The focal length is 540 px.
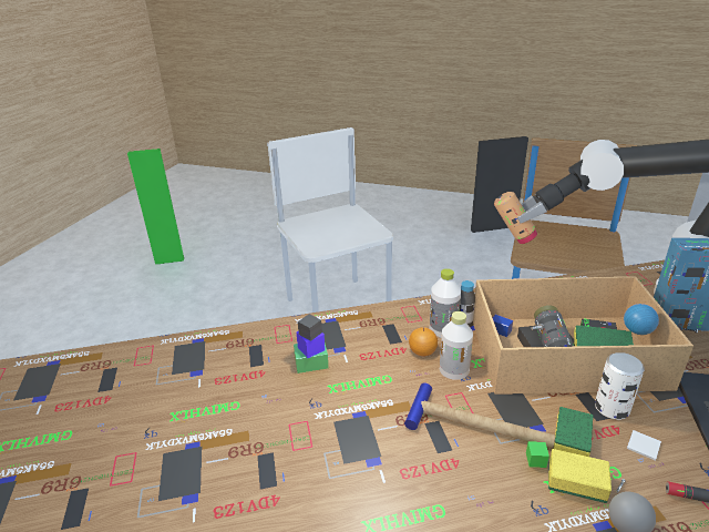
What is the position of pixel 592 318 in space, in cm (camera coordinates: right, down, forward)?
(59.3, 13.1, 134.7)

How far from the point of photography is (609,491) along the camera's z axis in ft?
2.938

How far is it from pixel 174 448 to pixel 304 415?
25.6 centimetres

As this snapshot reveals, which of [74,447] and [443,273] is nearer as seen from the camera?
[74,447]

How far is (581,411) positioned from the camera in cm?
105.3

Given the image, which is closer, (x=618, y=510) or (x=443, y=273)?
(x=618, y=510)

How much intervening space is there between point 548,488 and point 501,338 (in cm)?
41.3

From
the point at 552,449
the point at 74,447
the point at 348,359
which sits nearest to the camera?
the point at 552,449

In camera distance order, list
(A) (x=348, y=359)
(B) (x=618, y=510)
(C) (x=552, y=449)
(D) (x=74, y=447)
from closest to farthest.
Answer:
(B) (x=618, y=510), (C) (x=552, y=449), (D) (x=74, y=447), (A) (x=348, y=359)

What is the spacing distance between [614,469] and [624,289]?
1.616 ft

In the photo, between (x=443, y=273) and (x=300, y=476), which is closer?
(x=300, y=476)

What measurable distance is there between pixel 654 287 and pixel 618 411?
1.816ft

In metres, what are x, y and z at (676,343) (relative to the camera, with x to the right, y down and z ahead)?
(0.668, 0.160, 1.121)

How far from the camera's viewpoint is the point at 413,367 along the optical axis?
1.217 metres

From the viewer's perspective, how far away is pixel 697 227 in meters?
1.302

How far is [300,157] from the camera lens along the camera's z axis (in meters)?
2.498

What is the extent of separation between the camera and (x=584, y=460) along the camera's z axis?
945 millimetres

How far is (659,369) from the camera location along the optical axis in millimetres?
1102

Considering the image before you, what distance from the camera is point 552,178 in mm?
2396

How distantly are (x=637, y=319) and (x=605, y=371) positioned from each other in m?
0.168

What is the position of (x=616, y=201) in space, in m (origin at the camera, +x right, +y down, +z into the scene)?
(1.140, -0.282, 2.350)

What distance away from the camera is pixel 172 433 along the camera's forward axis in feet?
3.513

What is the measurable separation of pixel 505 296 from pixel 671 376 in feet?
1.257
